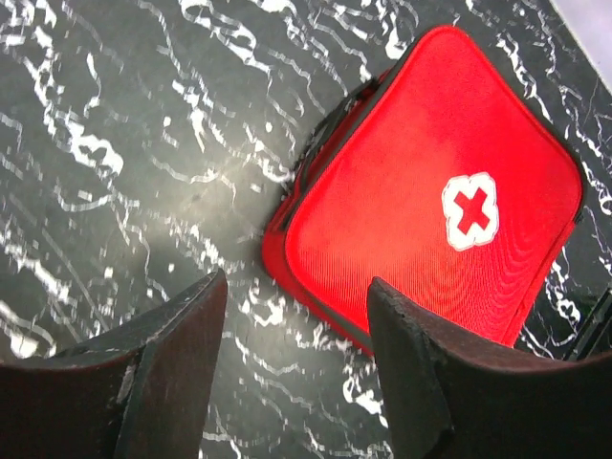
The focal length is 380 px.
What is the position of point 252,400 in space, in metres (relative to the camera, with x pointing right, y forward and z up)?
(-0.042, 0.337, -0.152)

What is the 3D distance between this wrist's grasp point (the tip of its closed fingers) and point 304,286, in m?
0.110

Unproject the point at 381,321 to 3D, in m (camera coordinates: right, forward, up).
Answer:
(0.025, 0.113, -0.027)

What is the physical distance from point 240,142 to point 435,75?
0.568 ft

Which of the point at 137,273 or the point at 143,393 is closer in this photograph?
the point at 143,393

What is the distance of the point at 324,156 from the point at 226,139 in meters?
0.107

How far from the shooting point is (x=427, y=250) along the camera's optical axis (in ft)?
0.926

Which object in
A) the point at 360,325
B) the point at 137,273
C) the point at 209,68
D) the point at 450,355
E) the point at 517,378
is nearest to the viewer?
the point at 517,378

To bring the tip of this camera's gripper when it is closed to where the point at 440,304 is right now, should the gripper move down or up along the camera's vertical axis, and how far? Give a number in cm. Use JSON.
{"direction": "down", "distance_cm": 3.7}

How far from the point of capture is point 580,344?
0.474 metres

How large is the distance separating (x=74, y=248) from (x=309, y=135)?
0.228 m

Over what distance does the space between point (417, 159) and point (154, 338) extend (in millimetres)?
246

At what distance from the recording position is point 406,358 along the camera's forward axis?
0.087m

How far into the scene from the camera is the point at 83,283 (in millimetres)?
297

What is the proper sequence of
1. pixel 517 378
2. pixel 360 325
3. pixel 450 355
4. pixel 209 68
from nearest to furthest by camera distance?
pixel 517 378
pixel 450 355
pixel 360 325
pixel 209 68

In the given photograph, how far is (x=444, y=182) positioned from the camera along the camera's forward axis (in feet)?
0.941

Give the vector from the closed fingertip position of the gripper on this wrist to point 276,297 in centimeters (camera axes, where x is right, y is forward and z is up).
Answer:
(-1.9, 19.8, -4.2)

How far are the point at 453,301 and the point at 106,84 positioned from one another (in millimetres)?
332

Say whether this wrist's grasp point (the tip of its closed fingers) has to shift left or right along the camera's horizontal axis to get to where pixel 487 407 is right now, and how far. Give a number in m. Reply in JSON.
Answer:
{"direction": "right", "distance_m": 0.029}

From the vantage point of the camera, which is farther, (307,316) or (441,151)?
(307,316)

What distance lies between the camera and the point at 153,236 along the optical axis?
315 mm

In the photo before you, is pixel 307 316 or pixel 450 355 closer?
pixel 450 355

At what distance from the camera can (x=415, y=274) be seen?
0.916 ft

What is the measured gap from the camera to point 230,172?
339 millimetres

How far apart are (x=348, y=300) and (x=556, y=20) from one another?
488mm

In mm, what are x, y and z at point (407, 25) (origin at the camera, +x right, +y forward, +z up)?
(119, 406, 226)

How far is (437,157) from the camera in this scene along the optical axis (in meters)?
0.286
